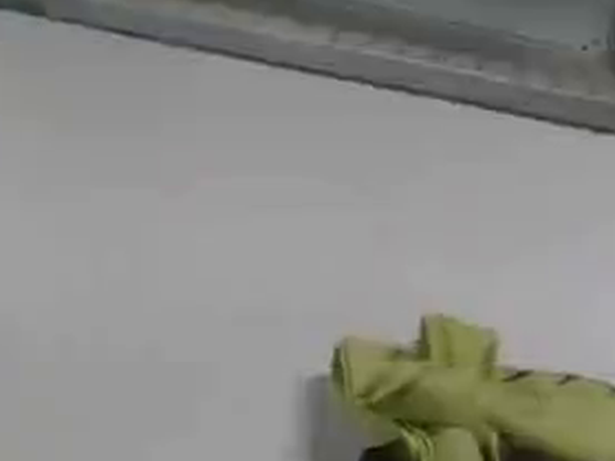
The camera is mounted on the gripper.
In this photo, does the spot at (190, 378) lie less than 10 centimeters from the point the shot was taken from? No.
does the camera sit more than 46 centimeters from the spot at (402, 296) No.
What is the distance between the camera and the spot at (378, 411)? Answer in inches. ~9.1 inches.
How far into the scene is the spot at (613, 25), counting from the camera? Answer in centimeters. ~131.9 centimeters.
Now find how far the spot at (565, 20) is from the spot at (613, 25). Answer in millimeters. ~90 millimeters.
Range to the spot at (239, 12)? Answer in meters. ~1.206 meters.
